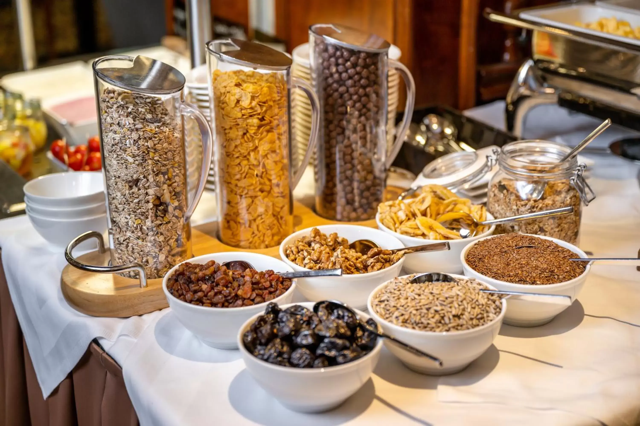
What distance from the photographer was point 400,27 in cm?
227

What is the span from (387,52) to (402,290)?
1.55 ft

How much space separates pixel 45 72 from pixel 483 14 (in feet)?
4.93

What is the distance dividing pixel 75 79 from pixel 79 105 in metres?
0.33

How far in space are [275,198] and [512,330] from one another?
0.43m

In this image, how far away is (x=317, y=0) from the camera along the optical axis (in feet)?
8.54

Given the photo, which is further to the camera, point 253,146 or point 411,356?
point 253,146

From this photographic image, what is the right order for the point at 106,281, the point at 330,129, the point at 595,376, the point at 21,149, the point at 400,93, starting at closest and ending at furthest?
the point at 595,376 → the point at 106,281 → the point at 330,129 → the point at 21,149 → the point at 400,93

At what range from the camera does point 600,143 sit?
1.67 metres

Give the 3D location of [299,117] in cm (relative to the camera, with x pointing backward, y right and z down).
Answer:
(-138, -4, -20)

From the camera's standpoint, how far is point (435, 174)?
1260 millimetres

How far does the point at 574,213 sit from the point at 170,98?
643 mm

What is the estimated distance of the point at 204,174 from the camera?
0.96m

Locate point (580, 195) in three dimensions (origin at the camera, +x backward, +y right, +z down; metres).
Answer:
(-1.01, 0.40, -0.03)

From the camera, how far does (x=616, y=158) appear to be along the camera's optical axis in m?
1.54

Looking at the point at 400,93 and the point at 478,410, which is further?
the point at 400,93

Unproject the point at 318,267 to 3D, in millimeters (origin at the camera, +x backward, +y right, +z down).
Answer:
(-899, -2, 75)

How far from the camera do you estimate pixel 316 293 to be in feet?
2.86

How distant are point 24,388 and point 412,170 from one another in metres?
0.88

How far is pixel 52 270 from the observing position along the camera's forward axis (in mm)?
1063

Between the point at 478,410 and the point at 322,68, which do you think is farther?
the point at 322,68

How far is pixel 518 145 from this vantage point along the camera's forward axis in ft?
3.66

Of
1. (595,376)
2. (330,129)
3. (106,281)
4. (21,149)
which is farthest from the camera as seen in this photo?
(21,149)
